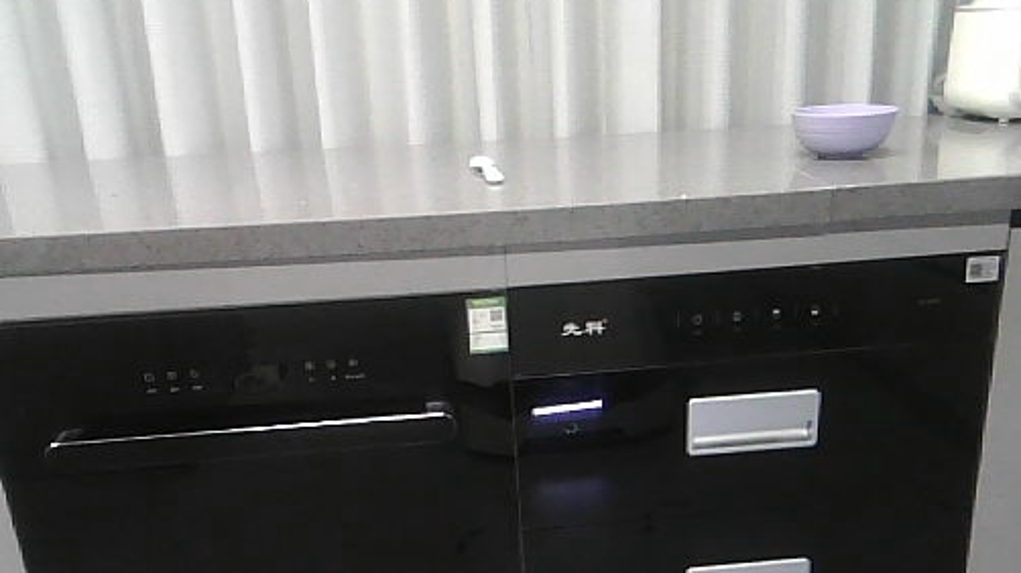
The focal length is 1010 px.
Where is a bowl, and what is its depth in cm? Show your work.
Pixel: (828, 129)
Opposite edges: (796, 131), (889, 131)
Span in pixels = 889 - 796 = 93 px
Actual span ~ 11.4 cm
Distance from the camera = focal length * actual span / span in pixels = 1010 * 11.4 / 93 = 123.8 cm
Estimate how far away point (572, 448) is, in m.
1.224
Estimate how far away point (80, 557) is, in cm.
119.7
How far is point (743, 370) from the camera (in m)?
1.210
